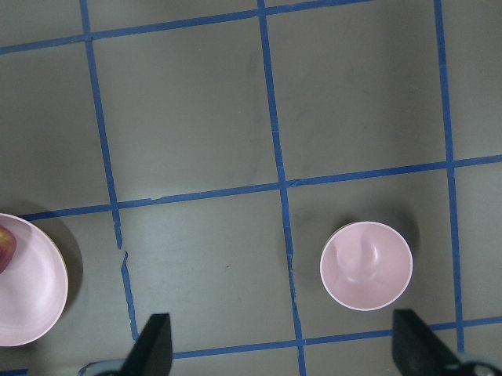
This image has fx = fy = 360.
**quick check: the bowl @ 366,262 left or right of the tool tip
Answer in a sentence.**
To line up with the bowl @ 366,262, the gripper must shift right.

**Can you tell how far the bowl @ 366,262 is from the camera, in cm? Answer in a sentence.**
The bowl @ 366,262 is at a depth of 52.6 centimeters.

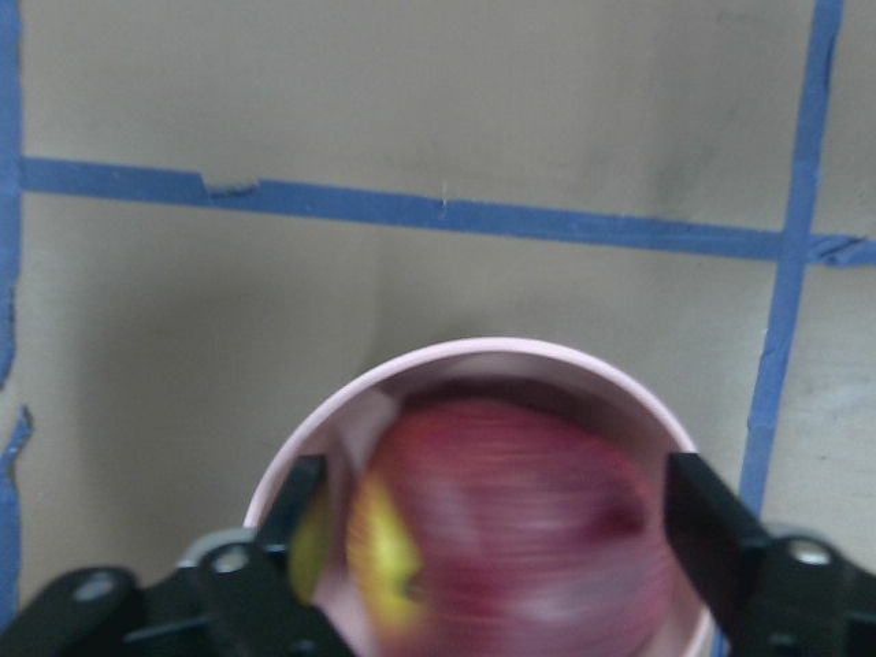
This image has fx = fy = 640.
**Can you tell how far the apple @ 507,530 is from the camera, in cm? Answer in a sentence.**
The apple @ 507,530 is at a depth of 15.4 centimeters.

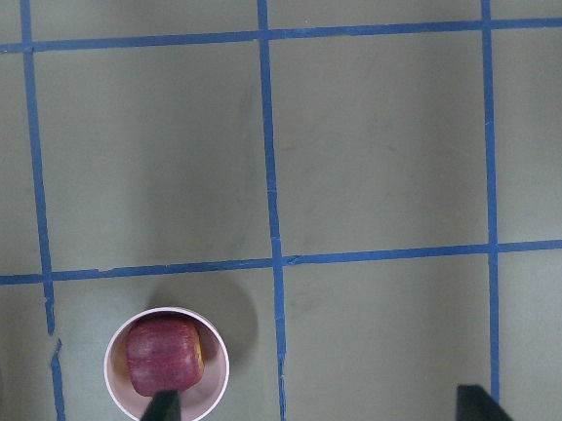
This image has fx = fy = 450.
**Can you tell how far the bowl @ 198,400 is from the camera, in cm? Answer in a sentence.**
The bowl @ 198,400 is at a depth of 46.9 centimeters.

